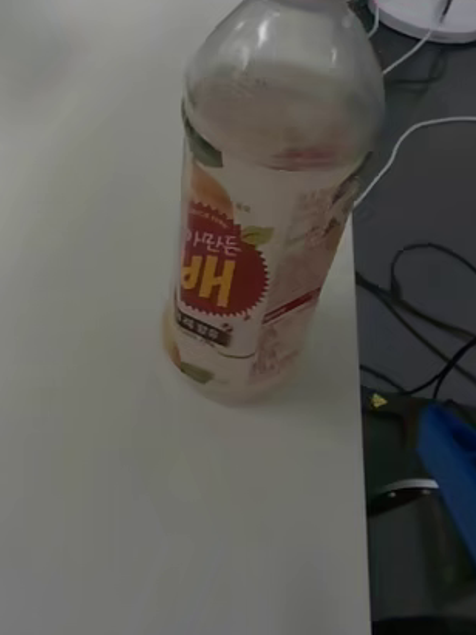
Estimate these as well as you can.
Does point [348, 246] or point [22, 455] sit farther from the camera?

Point [348, 246]

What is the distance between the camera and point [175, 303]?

Roughly 26.4cm

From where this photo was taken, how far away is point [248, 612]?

Roughly 23.9cm

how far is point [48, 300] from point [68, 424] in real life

Roughly 7.3cm

